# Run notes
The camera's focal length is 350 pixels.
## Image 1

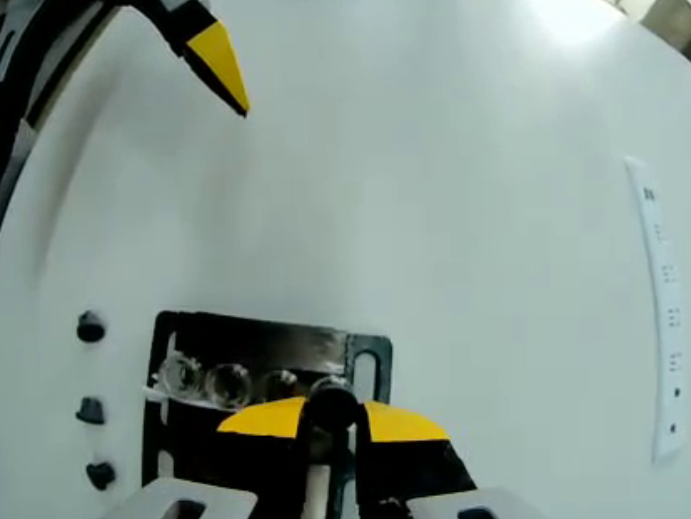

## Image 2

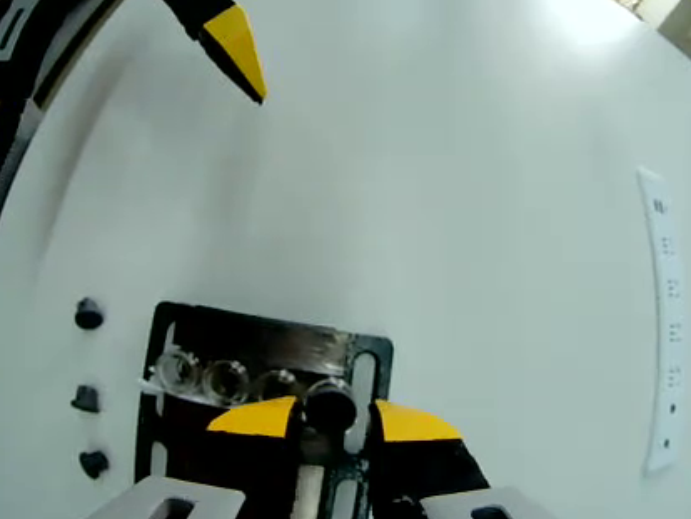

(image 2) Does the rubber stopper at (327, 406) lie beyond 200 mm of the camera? No
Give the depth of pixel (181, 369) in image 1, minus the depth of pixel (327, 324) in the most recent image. -57 mm
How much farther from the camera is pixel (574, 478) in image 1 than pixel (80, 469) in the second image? 30 mm
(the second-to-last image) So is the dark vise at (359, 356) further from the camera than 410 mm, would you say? No
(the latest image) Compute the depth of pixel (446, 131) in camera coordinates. About 242 mm
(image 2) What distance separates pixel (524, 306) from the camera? About 213 mm
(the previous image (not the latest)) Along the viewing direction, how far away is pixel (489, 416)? About 192 mm
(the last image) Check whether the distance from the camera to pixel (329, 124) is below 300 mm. Yes
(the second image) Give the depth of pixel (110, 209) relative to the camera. About 199 mm
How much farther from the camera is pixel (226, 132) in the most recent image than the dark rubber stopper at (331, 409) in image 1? 100 mm
